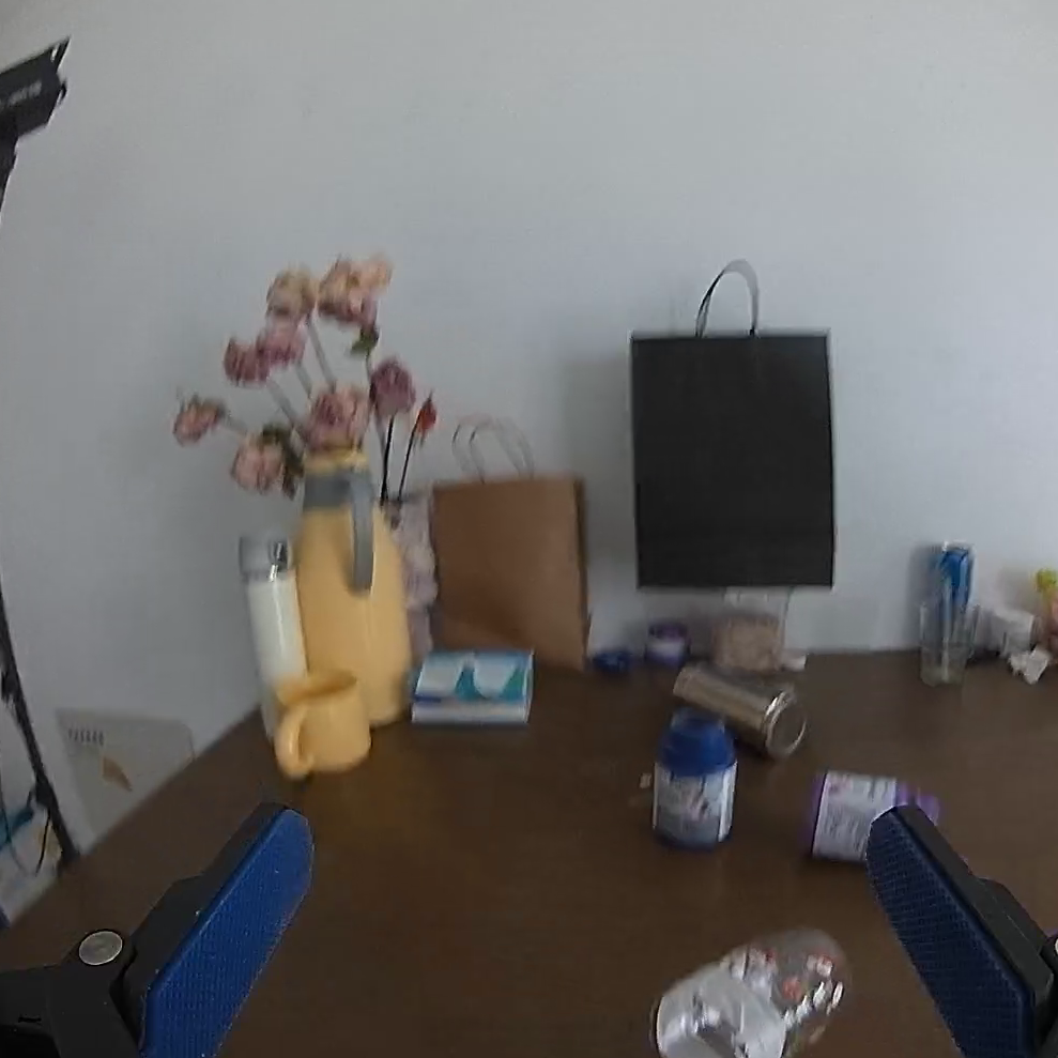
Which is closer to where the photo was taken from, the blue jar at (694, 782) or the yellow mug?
the blue jar

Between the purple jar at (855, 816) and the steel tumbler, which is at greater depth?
the steel tumbler

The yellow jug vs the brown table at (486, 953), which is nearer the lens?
the brown table

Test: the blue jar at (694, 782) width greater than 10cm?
no

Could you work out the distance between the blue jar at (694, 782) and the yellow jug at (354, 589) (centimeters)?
41.1cm

